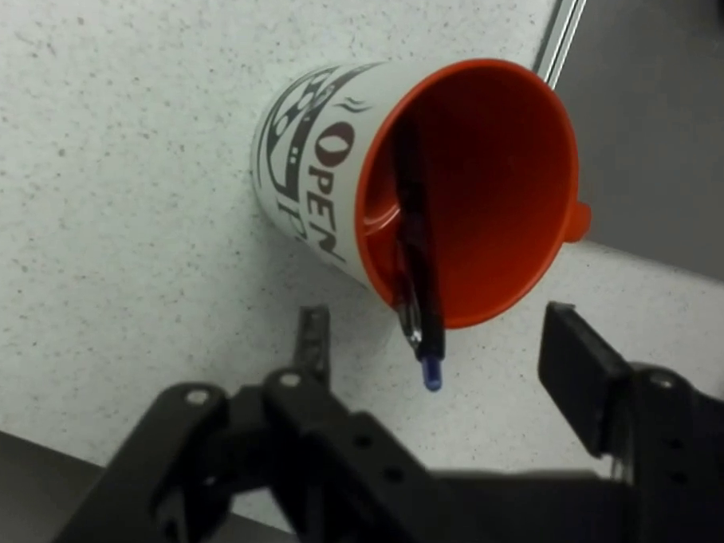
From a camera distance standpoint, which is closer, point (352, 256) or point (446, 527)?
point (446, 527)

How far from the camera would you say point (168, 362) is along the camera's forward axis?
9.83 inches

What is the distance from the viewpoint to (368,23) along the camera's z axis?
0.809 feet

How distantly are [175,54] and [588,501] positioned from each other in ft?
0.65

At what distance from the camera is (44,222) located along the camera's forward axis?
0.689 ft

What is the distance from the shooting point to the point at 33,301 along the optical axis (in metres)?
0.22

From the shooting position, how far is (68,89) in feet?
0.66

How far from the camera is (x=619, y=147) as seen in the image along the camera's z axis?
32.5cm

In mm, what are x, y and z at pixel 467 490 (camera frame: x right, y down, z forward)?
(16, 34, 93)

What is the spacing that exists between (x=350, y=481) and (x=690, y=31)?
33.0cm

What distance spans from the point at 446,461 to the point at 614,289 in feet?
0.48

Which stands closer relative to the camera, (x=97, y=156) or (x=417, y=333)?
(x=417, y=333)

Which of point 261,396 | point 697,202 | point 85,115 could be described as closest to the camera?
point 261,396

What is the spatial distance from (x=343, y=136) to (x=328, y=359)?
7.1 centimetres

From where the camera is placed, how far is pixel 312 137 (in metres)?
0.19

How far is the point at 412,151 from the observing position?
22.4cm

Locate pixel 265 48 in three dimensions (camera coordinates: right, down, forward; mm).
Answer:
(-39, -89, 230)
